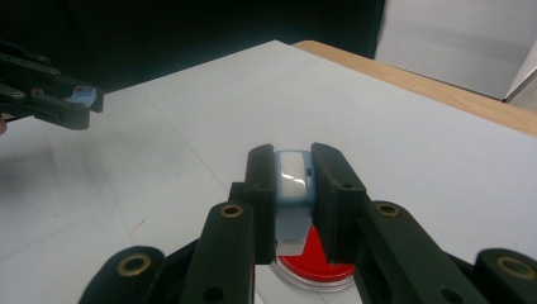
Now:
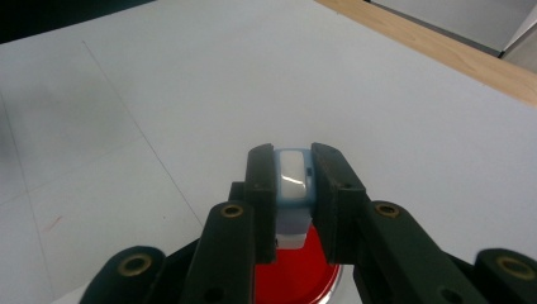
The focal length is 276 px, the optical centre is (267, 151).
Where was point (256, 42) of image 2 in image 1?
[284, 91]
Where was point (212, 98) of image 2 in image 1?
[253, 133]
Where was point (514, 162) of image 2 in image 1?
[509, 173]
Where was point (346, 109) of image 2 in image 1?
[363, 138]
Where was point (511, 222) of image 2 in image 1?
[510, 216]
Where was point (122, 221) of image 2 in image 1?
[192, 222]
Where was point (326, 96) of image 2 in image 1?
[346, 129]
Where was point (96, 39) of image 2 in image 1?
[157, 94]
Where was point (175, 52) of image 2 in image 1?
[220, 101]
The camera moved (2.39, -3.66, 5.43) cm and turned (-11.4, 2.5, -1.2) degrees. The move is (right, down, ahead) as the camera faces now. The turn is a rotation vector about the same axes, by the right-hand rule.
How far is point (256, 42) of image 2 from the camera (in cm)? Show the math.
Match in image 1: (284, 91)
Lens distortion: small
Without the rotation = (284, 91) rotated by (11.4, -2.5, 1.2) degrees = (275, 31)
Disparity in x = 275 - 256 = 19 px
Pixels from centre = 275 - 267 = 8 px
Depth = (focal length * move right - pixels from centre * move ahead) / disparity = (276 * 2.39 - 8 * 5.43) / 19 = (659.64 - 43.44) / 19 = 616.2 / 19 = 32.4 cm
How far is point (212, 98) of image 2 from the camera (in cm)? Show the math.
Match in image 1: (253, 133)
Lens distortion: small
Without the rotation = (253, 133) rotated by (11.4, -2.5, 1.2) degrees = (241, 76)
Disparity in x = 241 - 212 = 29 px
Pixels from centre = 241 - 267 = -26 px
Depth = (focal length * move right - pixels from centre * move ahead) / disparity = (276 * 2.39 - (-26) * 5.43) / 29 = (659.64 - (-141.18)) / 29 = 800.82 / 29 = 27.6 cm
